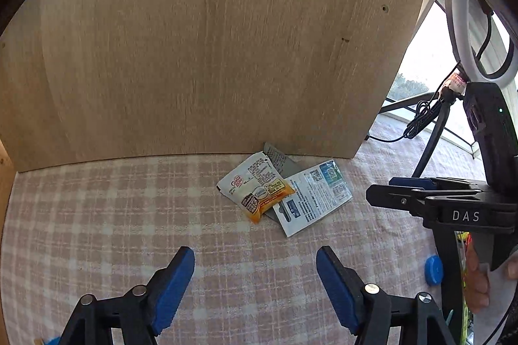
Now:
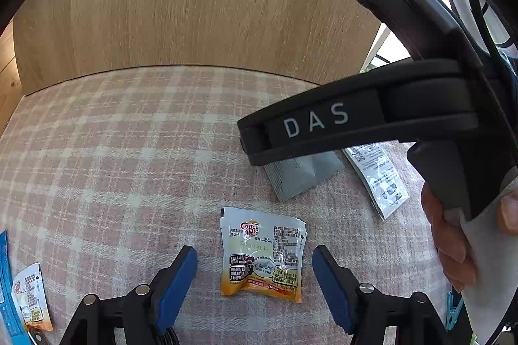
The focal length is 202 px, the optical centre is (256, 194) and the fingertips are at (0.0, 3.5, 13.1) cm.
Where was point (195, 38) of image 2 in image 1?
[207, 126]
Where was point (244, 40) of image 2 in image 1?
[258, 126]
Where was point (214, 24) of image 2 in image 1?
[227, 111]
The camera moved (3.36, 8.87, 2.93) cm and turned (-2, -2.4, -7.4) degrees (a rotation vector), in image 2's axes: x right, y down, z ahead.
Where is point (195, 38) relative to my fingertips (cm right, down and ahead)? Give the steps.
Match in image 1: (207, 126)
Lens distortion: too large to triangulate
Depth: about 16.1 cm
Right of the camera: about -6.5 cm
Down from the camera: about -16.9 cm
Offset = (right, down, depth) - fingertips = (-6.5, -16.9, 16.1) - (0.0, 3.5, 13.1) = (-6.5, -20.4, 3.0) cm
If I closed now, would that point be between the fingertips? no
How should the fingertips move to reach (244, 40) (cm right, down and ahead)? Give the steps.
Match in image 1: (258, 126)
Lens distortion: too large to triangulate
Depth: about 17.0 cm
Right of the camera: about -1.2 cm
Down from the camera: about -16.6 cm
Offset = (right, down, depth) - fingertips = (-1.2, -16.6, 17.0) - (0.0, 3.5, 13.1) = (-1.2, -20.1, 3.9) cm
If I closed now, would that point be between the fingertips? no
